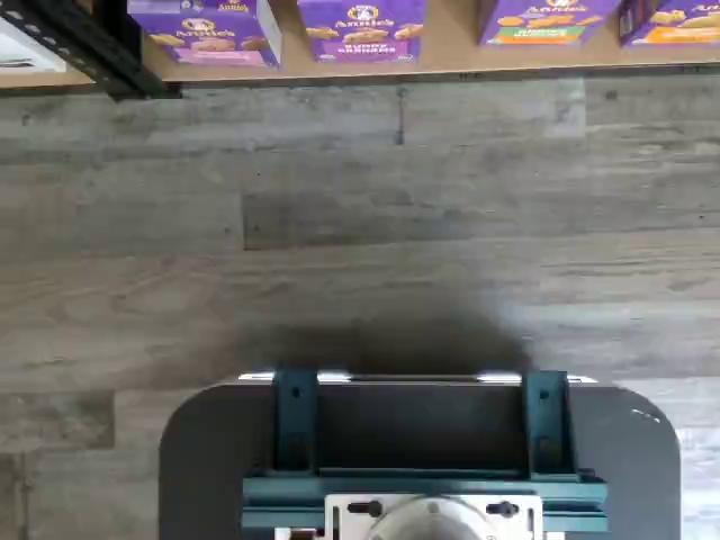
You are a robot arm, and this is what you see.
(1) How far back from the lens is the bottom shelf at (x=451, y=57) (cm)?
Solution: 91.8 centimeters or so.
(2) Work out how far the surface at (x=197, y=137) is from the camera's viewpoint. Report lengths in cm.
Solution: About 99.9 centimeters from the camera.
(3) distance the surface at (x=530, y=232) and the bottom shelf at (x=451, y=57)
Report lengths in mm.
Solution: roughly 268 millimeters
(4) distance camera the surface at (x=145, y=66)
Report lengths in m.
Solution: Approximately 0.870 meters.
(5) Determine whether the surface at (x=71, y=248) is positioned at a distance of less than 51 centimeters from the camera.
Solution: no
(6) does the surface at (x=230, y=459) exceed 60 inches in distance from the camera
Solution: no
